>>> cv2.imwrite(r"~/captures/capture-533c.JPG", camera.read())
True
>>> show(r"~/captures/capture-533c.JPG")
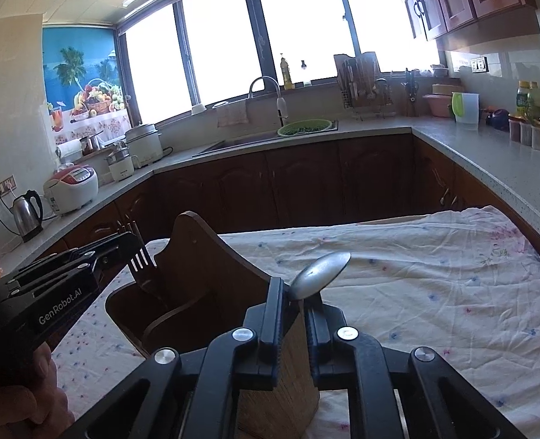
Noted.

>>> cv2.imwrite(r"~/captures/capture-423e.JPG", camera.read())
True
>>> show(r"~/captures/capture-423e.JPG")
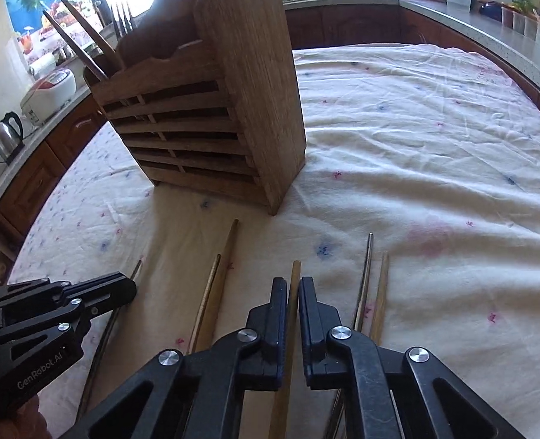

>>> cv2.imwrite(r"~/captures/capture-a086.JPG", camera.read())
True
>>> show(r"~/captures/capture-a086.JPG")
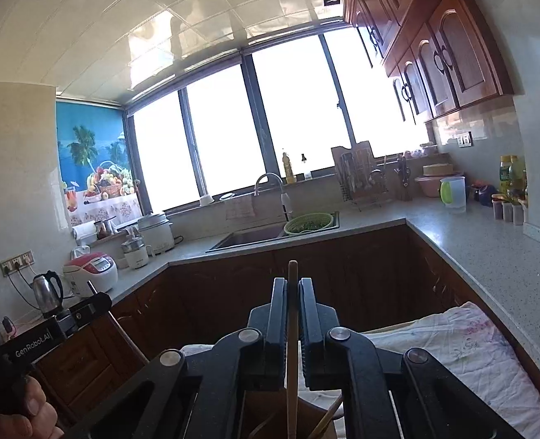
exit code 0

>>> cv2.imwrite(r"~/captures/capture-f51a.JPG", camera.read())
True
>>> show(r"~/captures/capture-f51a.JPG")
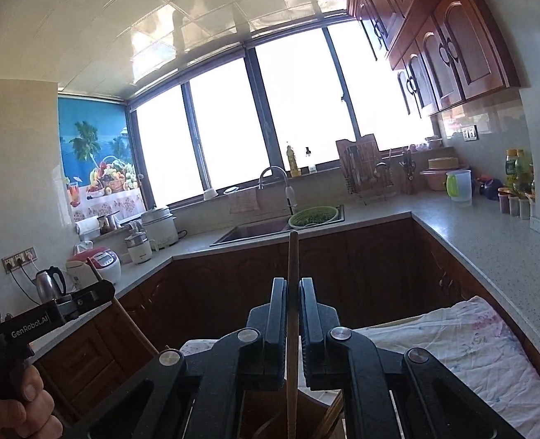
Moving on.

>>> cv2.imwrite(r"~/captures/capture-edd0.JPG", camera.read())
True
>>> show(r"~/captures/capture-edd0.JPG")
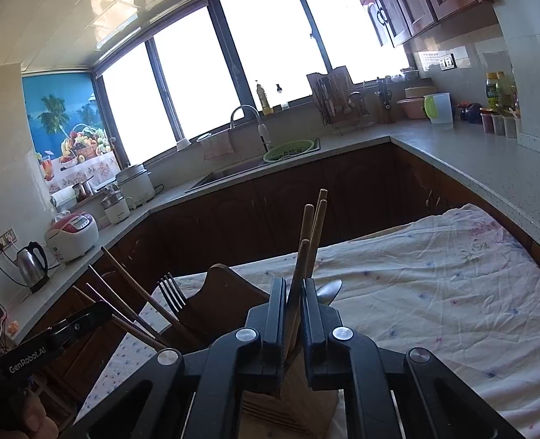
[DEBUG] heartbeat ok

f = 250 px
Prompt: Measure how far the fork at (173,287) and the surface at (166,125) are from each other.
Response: approx. 2.085 m

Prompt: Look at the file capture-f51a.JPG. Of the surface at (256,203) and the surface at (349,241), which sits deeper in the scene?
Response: the surface at (256,203)

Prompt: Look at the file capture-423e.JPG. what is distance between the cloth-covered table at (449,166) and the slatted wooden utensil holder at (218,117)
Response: approx. 0.165 m

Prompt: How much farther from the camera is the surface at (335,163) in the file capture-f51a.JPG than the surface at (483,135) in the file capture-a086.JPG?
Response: 0.881 m

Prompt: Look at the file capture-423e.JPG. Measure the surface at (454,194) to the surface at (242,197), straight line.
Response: approx. 0.148 m

